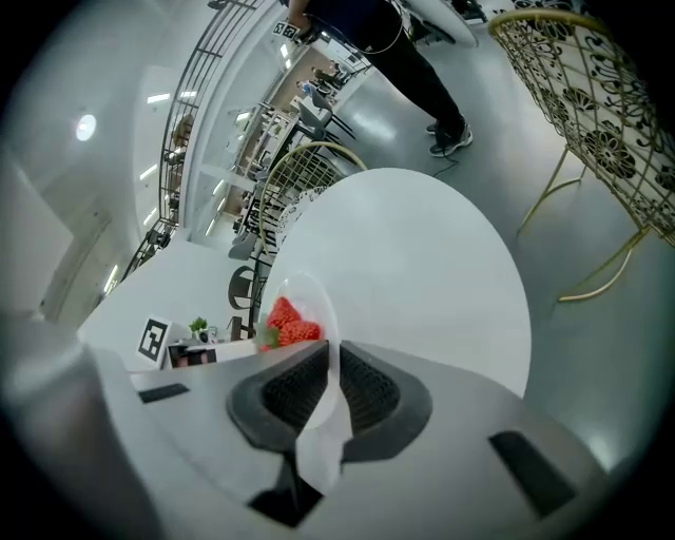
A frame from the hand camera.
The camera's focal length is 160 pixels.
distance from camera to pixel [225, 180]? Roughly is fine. 3.48 metres.
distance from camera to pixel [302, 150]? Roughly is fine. 0.50 metres.
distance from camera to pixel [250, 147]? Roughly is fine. 3.47 metres.
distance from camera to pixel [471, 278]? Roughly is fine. 0.09 metres.
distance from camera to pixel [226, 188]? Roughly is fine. 4.02 metres.
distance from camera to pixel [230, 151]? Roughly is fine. 3.06 metres.
